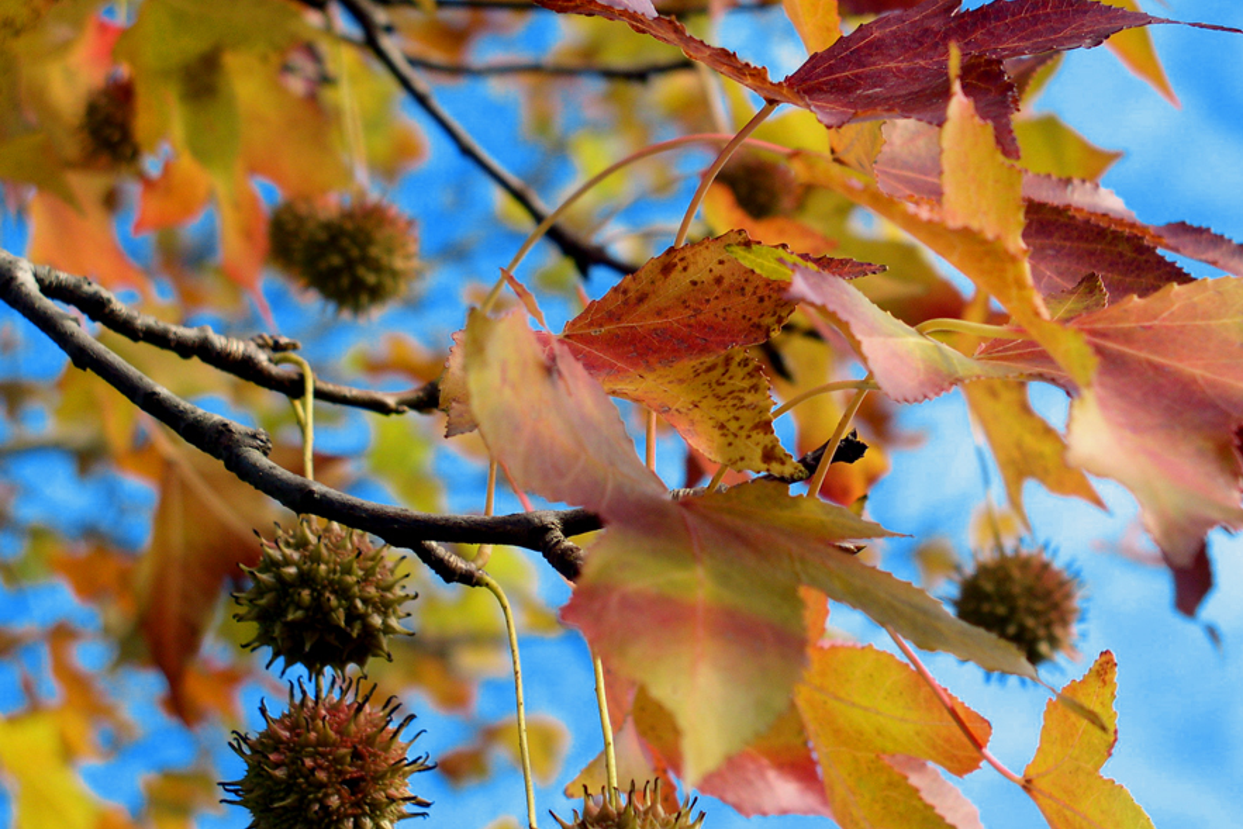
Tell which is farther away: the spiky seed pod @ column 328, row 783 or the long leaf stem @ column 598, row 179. The long leaf stem.
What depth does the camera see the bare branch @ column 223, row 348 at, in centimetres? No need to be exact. 27 cm.
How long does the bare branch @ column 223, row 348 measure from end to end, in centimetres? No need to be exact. 8 cm.
